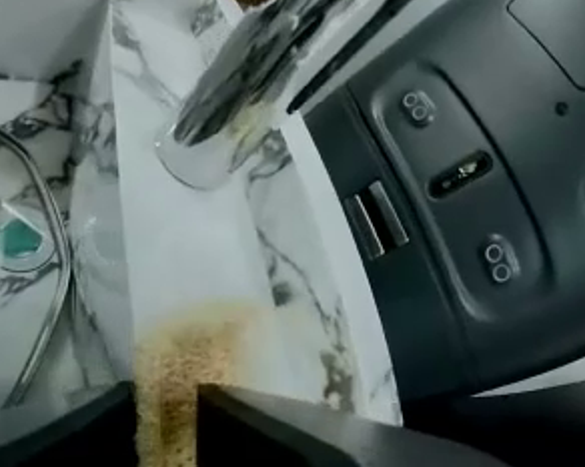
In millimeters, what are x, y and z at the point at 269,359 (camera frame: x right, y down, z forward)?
(-9, 62, 145)

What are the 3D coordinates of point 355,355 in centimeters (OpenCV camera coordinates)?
(3.0, 5.3, 13.7)

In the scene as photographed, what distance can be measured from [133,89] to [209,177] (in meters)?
0.08

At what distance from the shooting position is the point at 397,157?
1.557 ft

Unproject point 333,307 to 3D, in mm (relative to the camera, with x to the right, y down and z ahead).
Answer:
(20, 34, 146)

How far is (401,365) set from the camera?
46.7cm

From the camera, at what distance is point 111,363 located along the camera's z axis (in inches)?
4.50

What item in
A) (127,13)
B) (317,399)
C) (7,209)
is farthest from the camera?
(127,13)

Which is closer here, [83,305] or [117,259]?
[117,259]

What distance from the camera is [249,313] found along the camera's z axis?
0.483ft

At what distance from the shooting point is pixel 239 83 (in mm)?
118

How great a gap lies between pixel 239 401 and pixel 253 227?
0.10 m

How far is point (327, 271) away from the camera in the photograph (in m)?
0.15

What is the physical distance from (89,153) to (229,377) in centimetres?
16.9

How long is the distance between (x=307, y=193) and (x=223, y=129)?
5.3 cm

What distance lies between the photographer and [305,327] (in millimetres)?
152

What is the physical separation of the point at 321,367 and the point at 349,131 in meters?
0.46

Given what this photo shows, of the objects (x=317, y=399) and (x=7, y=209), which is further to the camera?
(x=7, y=209)

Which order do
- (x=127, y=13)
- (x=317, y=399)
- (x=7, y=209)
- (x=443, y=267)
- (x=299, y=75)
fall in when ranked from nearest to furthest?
(x=299, y=75)
(x=317, y=399)
(x=7, y=209)
(x=127, y=13)
(x=443, y=267)

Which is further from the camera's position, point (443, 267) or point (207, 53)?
point (443, 267)

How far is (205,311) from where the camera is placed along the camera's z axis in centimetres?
13.0

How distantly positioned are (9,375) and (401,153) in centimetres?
53.2

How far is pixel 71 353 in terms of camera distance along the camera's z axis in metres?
0.17
